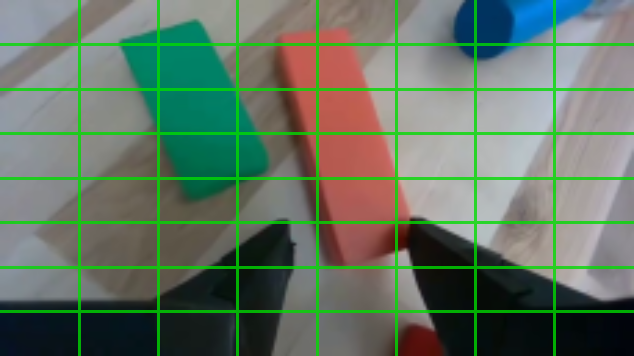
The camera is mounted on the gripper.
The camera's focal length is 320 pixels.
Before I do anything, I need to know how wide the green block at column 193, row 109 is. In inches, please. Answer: 1in.
